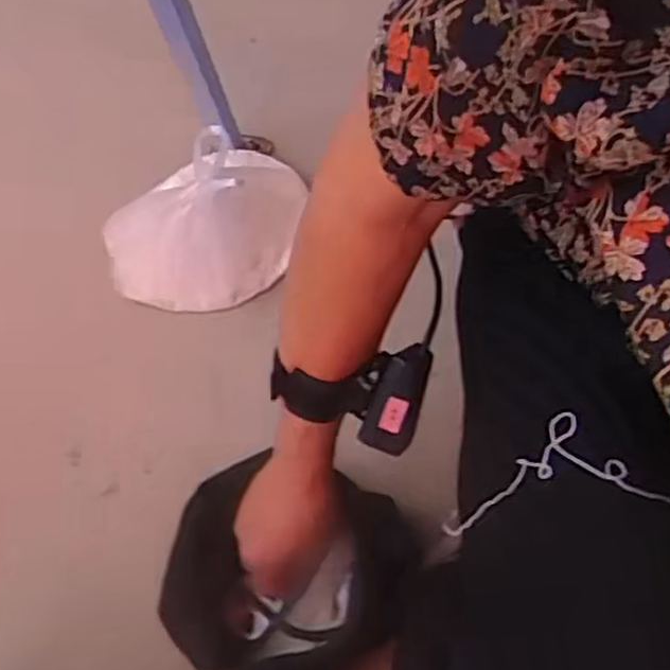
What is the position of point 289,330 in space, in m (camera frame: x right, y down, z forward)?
(-0.027, -0.003, 0.466)

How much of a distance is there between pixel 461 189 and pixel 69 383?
1.974ft

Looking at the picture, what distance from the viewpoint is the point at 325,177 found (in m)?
0.394

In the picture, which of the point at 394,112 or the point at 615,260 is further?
the point at 394,112

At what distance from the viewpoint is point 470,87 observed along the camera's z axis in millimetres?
296

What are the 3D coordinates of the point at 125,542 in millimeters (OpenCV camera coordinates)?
(-206, 204, 784)

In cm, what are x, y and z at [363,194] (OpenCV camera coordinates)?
(1.4, -6.9, 37.5)

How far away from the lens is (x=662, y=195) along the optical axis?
0.273 metres

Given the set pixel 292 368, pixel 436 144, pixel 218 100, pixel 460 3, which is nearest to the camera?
pixel 460 3

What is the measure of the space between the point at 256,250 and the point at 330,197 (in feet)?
1.485

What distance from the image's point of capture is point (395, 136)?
13.35 inches

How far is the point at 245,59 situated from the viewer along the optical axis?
39.49 inches

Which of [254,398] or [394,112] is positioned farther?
[254,398]

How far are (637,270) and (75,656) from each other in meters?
0.652

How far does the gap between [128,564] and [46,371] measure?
22.8 cm

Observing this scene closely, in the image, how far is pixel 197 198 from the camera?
0.739 metres

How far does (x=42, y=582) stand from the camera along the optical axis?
74.8cm

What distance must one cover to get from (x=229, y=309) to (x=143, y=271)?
9.8 centimetres

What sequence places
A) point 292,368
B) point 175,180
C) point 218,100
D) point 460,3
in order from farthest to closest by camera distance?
1. point 175,180
2. point 218,100
3. point 292,368
4. point 460,3

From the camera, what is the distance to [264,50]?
39.65 inches

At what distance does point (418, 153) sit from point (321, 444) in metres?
0.245

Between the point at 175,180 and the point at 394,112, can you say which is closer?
the point at 394,112

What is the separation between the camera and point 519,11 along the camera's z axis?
253 millimetres
